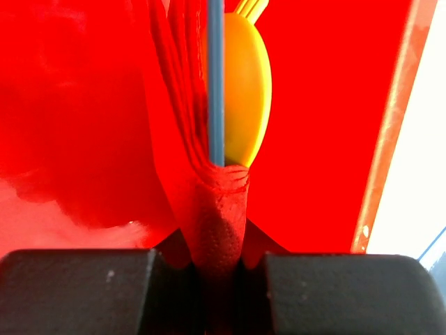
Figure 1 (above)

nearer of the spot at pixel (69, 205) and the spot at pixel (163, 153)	the spot at pixel (163, 153)
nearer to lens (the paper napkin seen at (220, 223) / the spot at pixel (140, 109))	the paper napkin seen at (220, 223)
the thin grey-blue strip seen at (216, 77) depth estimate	6.2 centimeters
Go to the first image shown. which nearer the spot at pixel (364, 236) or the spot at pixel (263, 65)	the spot at pixel (263, 65)
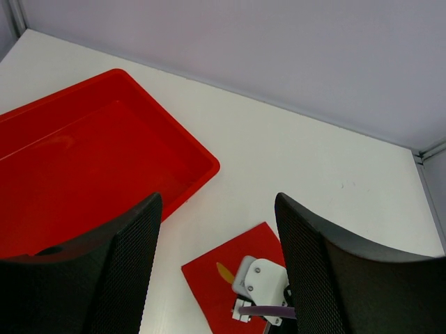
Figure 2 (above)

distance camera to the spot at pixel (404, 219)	71.3 centimeters
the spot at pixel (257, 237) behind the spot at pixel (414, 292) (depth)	49.6 centimeters
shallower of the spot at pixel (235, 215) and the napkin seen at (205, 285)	the napkin seen at (205, 285)
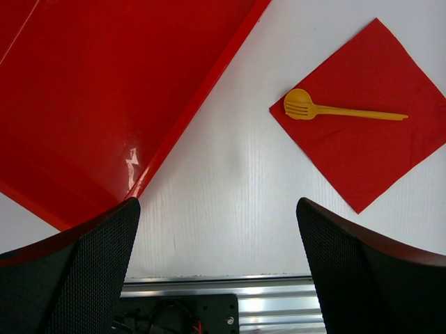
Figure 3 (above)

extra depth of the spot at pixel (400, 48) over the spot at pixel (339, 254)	28.4 centimeters
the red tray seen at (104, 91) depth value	38.2 centimeters
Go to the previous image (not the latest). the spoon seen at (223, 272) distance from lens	48.4 centimeters
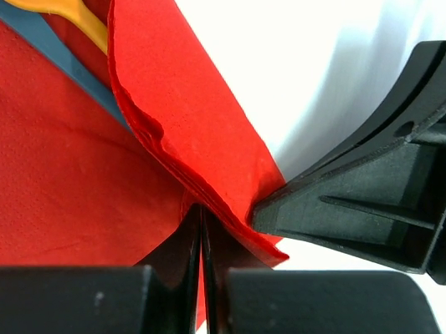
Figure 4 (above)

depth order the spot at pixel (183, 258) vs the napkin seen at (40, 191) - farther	the napkin seen at (40, 191)
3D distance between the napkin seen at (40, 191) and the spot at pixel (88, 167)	2.2 centimeters
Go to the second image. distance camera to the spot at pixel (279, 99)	75.7 centimeters
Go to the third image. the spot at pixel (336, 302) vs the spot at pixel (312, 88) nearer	the spot at pixel (336, 302)
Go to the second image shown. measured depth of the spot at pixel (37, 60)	58.4 centimeters
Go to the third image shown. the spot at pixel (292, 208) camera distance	40.3 centimeters
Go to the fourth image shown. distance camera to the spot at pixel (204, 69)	14.0 centimeters
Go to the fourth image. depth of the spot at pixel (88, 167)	13.7 centimeters
